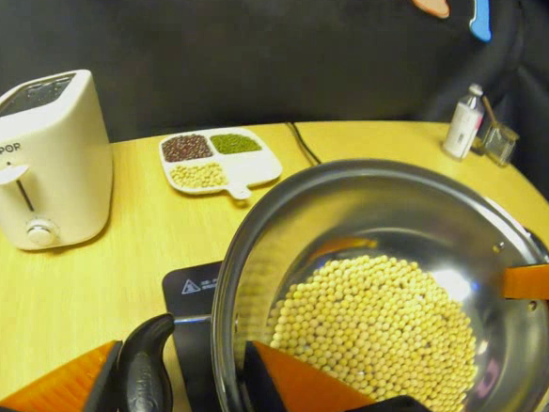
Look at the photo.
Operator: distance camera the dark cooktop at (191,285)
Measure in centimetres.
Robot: Approx. 20.1 centimetres.
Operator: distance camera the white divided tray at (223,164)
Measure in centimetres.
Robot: Approx. 38.5 centimetres.
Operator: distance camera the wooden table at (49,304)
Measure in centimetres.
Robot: Approx. 19.8 centimetres.
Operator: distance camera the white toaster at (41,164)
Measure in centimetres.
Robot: Approx. 18.1 centimetres.
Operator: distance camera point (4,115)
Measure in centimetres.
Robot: Approx. 17.7 centimetres.
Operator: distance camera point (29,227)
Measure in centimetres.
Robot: Approx. 20.8 centimetres.
